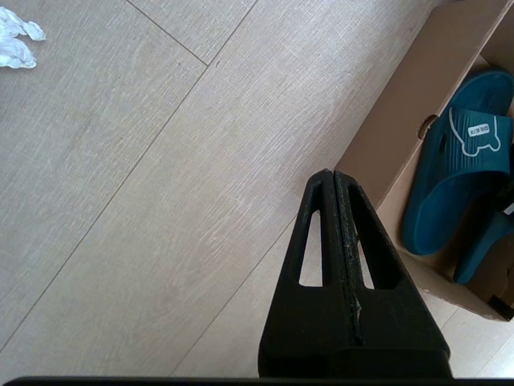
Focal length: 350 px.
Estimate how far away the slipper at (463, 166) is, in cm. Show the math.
Physical span ≈ 24.7 cm
Endpoints: (443, 246), (488, 69)
Span in pixels = √((488 - 443)² + (246 - 69)²) = 183 px
Distance = focal length · physical span / span in pixels = 350 · 24.7 / 183 = 47.2 cm
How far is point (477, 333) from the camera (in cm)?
66.6
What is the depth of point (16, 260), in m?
0.353
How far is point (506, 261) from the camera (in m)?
0.529
